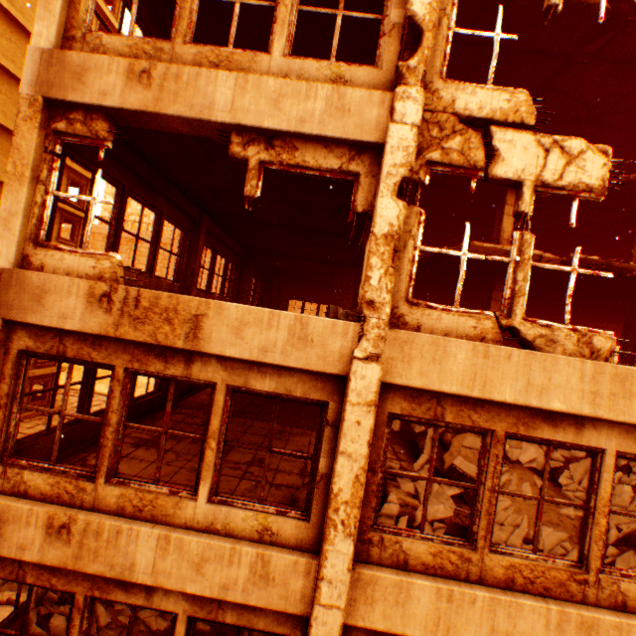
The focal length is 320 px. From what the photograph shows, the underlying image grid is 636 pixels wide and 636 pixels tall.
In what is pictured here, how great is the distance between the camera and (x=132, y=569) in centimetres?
403

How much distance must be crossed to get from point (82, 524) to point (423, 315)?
16.8 feet

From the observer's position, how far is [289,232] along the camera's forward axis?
385 inches

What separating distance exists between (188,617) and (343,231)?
26.9 ft

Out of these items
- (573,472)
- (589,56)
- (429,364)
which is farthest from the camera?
(589,56)

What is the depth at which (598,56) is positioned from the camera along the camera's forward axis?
8.96 metres

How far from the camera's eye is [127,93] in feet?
13.8

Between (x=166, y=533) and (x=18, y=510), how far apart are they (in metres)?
1.97

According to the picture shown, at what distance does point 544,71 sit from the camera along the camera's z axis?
9.70 m

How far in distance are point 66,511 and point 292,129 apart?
18.9 ft

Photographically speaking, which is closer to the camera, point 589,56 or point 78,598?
point 78,598

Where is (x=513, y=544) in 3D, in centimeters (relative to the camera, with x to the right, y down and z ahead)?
(259, 300, 422)

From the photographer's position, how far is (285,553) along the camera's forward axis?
4004mm

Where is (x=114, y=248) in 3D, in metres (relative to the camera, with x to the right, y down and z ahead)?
(-3.89, -1.32, 6.09)

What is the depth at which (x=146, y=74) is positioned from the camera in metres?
4.22

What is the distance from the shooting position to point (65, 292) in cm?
417

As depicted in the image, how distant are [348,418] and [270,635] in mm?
5403

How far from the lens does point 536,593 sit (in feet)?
13.0

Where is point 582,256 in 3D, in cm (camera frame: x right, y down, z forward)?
(705, -163, 846)

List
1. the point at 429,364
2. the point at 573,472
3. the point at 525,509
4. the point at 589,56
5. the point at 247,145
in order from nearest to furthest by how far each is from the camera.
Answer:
1. the point at 429,364
2. the point at 247,145
3. the point at 525,509
4. the point at 573,472
5. the point at 589,56

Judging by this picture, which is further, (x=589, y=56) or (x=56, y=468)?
(x=589, y=56)

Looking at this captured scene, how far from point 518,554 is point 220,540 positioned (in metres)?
3.80

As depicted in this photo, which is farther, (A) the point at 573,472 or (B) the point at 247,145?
(A) the point at 573,472
